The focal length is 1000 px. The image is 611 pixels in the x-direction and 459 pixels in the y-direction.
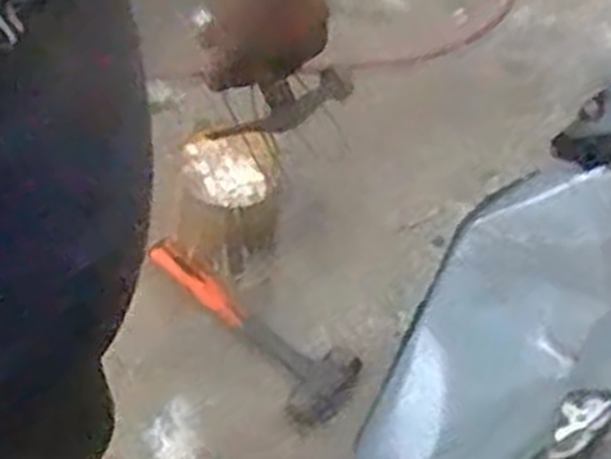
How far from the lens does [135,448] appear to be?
1.353 meters

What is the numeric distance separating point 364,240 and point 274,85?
0.896 metres

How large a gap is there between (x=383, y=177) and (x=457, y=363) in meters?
1.157

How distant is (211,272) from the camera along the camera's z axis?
147.9cm

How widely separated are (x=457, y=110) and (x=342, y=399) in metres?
0.590

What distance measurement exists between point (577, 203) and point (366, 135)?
1112mm

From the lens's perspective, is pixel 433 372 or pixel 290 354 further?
pixel 290 354

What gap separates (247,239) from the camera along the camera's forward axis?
1.525 m

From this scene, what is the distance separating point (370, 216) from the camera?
1635 mm

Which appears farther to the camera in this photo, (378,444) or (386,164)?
(386,164)

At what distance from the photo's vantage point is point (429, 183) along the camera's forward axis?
1661 mm

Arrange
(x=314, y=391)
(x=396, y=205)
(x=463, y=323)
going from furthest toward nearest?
1. (x=396, y=205)
2. (x=314, y=391)
3. (x=463, y=323)

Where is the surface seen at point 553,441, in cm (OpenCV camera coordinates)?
(10.8, 9.3, 45.9)

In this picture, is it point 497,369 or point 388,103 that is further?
point 388,103

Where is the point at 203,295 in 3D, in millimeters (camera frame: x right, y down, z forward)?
(-150, 97, 1465)

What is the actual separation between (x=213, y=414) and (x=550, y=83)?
797mm

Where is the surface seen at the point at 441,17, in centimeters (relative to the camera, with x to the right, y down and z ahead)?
(24.7, -38.8, 184.5)

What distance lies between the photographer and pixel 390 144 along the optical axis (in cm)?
172.7

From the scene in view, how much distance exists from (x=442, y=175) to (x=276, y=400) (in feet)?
1.635

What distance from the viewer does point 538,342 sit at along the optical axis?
549 mm

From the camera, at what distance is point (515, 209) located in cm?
63.8

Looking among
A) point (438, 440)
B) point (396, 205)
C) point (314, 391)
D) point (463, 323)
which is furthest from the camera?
point (396, 205)

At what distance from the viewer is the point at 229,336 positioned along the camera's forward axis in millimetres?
1447
